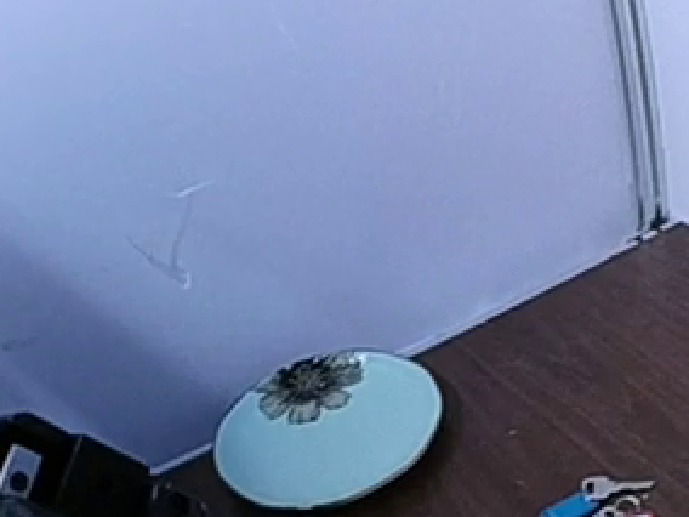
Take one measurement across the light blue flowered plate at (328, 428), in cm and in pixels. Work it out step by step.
Physical size ≈ 19.5 cm
Opposite edges: (215, 449), (440, 411)
Size in pixels = √((440 - 215)² + (449 - 411)²) = 228 px
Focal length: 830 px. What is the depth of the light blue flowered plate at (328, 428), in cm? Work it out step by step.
Distance = focal length · physical size / size in pixels = 830 · 19.5 / 228 = 71.0 cm
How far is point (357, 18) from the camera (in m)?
0.692
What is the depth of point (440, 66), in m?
0.734
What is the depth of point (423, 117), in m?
0.750
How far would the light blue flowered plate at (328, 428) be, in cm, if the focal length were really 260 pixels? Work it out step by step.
Distance = focal length · physical size / size in pixels = 260 · 19.5 / 228 = 22.2 cm
